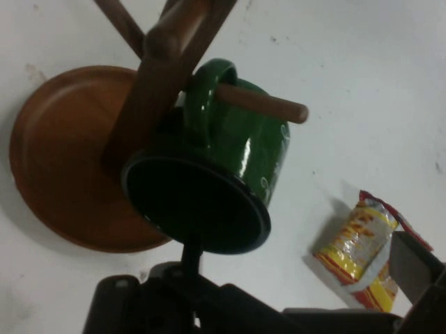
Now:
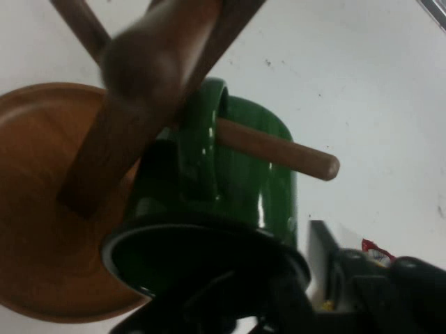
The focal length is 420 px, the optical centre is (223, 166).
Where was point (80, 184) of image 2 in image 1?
[119, 143]
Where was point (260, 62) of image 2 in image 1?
[266, 40]
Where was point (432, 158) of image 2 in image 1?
[431, 120]
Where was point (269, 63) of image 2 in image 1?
[274, 40]
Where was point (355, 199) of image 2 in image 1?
[355, 158]
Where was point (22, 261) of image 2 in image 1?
[78, 206]
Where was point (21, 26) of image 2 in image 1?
[62, 19]
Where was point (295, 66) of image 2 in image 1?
[299, 41]
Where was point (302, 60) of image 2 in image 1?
[306, 35]
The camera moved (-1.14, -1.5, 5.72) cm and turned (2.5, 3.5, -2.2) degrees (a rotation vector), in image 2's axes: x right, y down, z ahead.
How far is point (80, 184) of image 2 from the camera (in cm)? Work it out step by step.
Same point in image 1: (119, 143)
Lens distortion: small
With the camera's turn undone = (119, 143) rotated by (-2.5, -3.5, 2.2) degrees = (92, 157)
Parallax in y = 157 - 184 = -27 px
Pixels from centre = 157 - 166 = -9 px
Depth = (focal length · move down - pixels from centre · move ahead) / parallax = (420 · (-1.5) - (-9) · 5.72) / (-27) = (-630 - (-51.48)) / (-27) = -578.52 / (-27) = 21.4 cm
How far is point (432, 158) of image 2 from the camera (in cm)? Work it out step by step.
Same point in image 1: (431, 120)
Lens distortion: small
With the camera's turn undone = (431, 120) rotated by (-2.5, -3.5, 2.2) degrees = (401, 147)
Parallax in x = 401 - 432 = -31 px
Pixels from centre = 401 - 223 = 178 px
Depth = (focal length · move right - pixels from centre · move ahead) / parallax = (420 · (-1.14) - 178 · 5.72) / (-31) = (-478.8 - 1018.16) / (-31) = -1496.96 / (-31) = 48.3 cm
